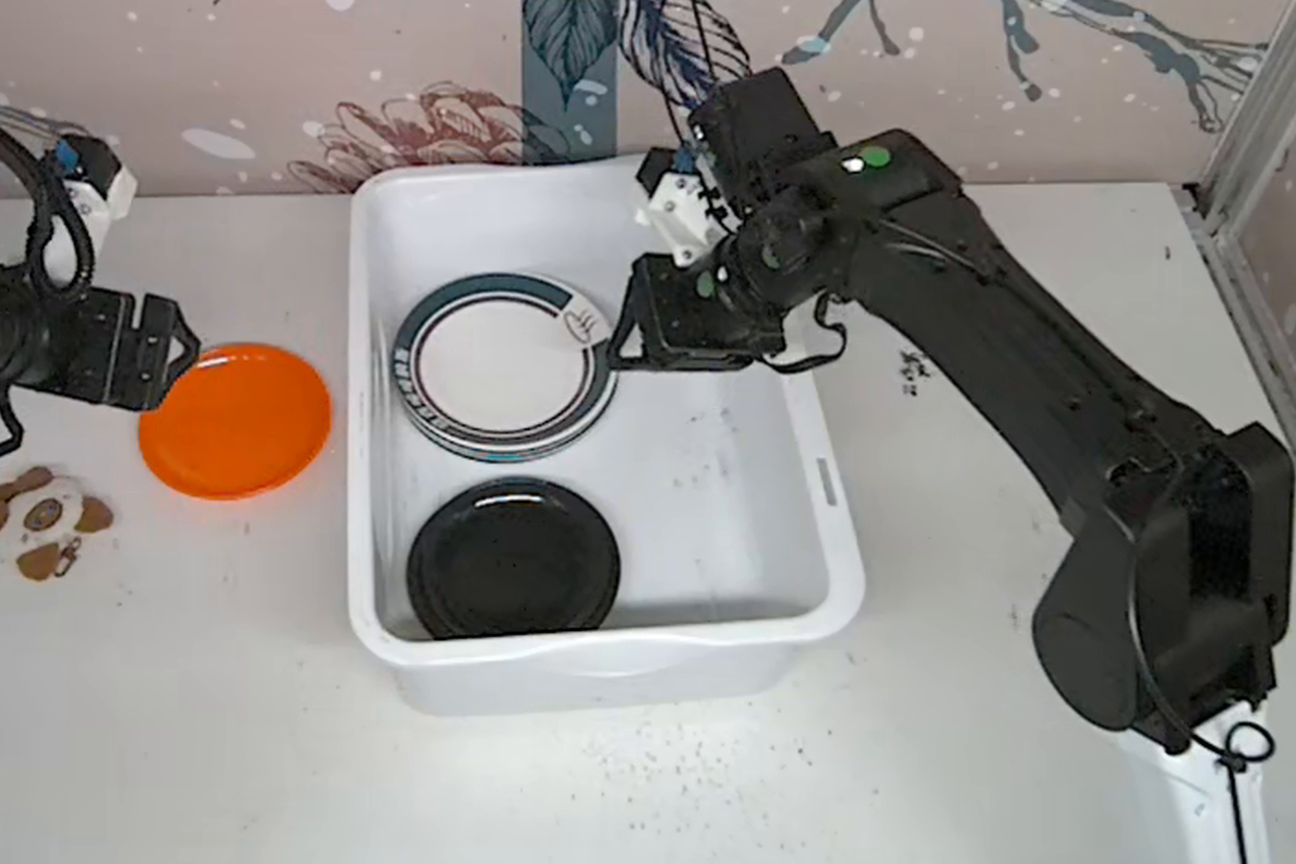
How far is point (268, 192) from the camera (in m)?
1.273
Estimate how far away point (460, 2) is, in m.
1.125
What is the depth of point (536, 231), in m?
1.075
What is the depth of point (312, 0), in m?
1.125
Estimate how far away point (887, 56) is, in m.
1.168
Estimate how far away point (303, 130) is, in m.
1.220
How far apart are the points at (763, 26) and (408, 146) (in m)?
0.335
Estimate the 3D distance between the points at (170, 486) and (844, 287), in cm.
57.9
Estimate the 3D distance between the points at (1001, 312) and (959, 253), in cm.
3.8
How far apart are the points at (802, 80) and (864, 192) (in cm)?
53.5
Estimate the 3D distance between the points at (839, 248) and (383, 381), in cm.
47.5
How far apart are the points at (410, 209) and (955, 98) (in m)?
0.516
